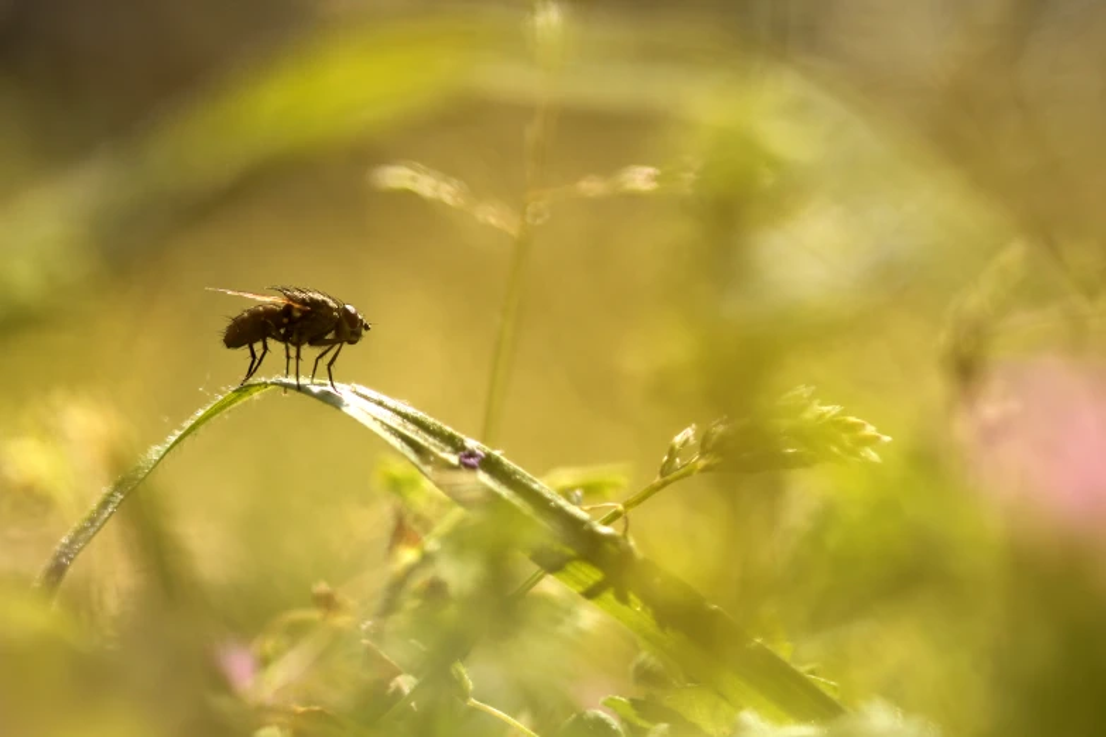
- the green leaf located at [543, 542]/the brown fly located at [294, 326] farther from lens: brown fly
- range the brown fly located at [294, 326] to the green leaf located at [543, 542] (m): 0.03
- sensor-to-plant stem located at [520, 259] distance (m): 0.10
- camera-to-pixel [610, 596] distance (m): 0.07
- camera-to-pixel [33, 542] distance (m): 0.09
